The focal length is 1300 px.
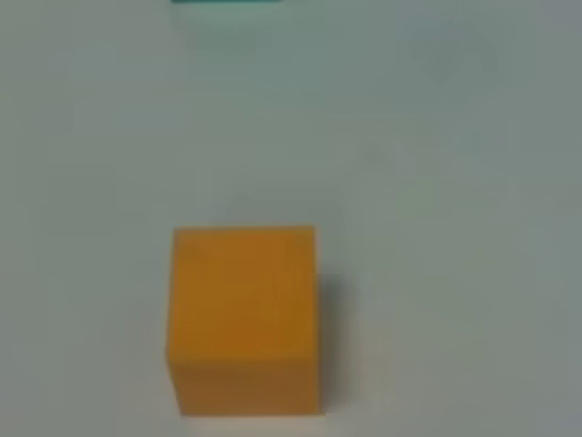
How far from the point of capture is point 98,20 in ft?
1.521

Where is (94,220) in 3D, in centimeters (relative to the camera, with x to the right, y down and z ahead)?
(-6.3, 0.1, 41.6)

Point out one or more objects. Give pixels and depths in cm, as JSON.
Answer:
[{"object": "orange cube", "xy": [246, 320], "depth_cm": 35.2}]

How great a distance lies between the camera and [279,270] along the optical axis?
1.179ft

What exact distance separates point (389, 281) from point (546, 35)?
114 mm

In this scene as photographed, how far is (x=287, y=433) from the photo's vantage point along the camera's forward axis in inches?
14.72

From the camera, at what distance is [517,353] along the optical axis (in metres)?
0.386

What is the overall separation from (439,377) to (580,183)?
0.083 m

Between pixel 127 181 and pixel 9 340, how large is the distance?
0.065 m

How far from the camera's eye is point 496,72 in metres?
0.444

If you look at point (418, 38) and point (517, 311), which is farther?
point (418, 38)

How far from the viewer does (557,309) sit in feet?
1.290

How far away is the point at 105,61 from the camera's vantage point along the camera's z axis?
0.452 metres

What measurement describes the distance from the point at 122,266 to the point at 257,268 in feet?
0.207

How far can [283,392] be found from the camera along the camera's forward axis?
36.3cm

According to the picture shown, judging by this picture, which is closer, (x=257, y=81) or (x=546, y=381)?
(x=546, y=381)

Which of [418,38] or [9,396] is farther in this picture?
[418,38]

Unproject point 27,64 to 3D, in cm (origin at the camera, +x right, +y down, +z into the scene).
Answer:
(-9.3, -5.4, 45.4)
